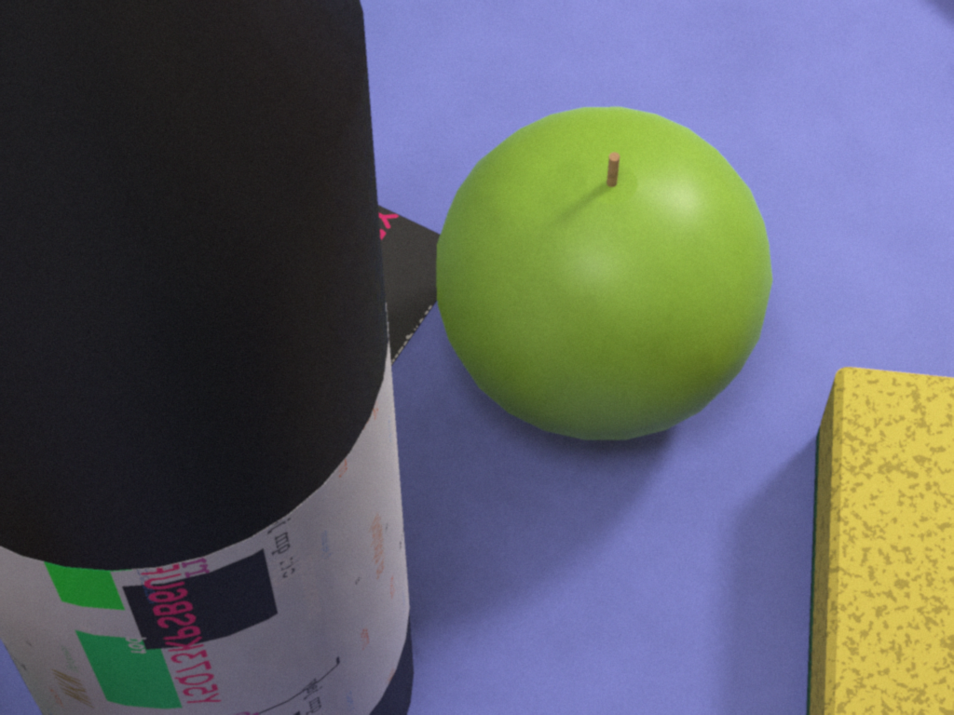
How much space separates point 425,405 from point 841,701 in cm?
13.9

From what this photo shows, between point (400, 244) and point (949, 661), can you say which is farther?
point (400, 244)

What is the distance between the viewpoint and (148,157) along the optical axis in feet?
0.79

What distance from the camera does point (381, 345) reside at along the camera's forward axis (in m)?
0.33

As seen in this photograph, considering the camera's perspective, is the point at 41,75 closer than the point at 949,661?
Yes

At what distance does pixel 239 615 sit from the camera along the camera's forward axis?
0.34 meters

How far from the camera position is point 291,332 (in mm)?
279

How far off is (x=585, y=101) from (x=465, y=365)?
0.12 m

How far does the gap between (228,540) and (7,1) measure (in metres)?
0.12

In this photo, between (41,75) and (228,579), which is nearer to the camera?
(41,75)

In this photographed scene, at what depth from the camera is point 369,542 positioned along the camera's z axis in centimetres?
36.1

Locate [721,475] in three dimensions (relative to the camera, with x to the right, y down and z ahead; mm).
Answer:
(63, 30, 498)

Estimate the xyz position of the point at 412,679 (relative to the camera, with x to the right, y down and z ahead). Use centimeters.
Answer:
(-1.6, 7.8, 46.5)

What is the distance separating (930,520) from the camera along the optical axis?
45.3cm

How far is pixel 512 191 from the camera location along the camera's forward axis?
1.496 feet

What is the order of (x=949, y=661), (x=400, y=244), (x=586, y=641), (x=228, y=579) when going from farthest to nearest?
(x=400, y=244) > (x=586, y=641) > (x=949, y=661) > (x=228, y=579)

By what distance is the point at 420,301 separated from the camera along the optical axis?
1.721 feet

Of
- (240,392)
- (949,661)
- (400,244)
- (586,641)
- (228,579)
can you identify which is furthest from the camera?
(400,244)

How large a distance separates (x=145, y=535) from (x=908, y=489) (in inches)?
8.57

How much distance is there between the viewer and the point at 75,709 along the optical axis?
0.38 meters

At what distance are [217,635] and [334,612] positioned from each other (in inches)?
1.15

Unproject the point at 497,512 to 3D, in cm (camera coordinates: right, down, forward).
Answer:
(0.5, 4.0, 49.2)

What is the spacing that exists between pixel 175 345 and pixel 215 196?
0.081ft
